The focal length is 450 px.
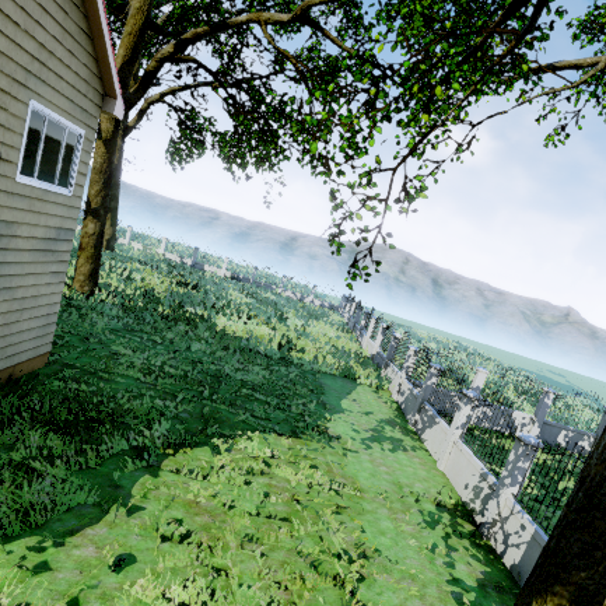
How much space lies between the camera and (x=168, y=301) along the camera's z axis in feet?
76.3

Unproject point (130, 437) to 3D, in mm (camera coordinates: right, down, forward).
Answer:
(-3258, 2611, 8525)

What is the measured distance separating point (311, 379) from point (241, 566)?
37.5 feet

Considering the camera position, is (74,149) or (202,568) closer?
(202,568)

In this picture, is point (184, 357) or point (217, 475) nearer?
point (217, 475)

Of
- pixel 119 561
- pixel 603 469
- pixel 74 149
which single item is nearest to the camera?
pixel 603 469

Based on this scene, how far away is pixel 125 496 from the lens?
273 inches

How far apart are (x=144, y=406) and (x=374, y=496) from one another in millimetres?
5643

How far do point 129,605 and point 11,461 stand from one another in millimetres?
3470

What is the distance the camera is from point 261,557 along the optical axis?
6.31m

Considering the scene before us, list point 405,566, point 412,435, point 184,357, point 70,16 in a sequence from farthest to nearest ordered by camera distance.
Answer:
point 184,357
point 412,435
point 70,16
point 405,566

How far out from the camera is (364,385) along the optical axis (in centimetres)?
1913

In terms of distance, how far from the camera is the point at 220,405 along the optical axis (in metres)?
12.0

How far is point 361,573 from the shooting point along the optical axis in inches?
258

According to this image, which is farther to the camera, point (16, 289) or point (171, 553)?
point (16, 289)

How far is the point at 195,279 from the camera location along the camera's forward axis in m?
35.1

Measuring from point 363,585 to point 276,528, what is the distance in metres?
1.64

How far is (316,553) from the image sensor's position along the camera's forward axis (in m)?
6.73

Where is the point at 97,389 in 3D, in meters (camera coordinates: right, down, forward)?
(-4.81, 2.11, 10.70)

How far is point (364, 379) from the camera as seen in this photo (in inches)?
774

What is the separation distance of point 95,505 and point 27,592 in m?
2.04

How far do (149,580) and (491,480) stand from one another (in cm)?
751

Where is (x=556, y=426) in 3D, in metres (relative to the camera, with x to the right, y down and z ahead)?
(11.29, 5.54, 18.72)
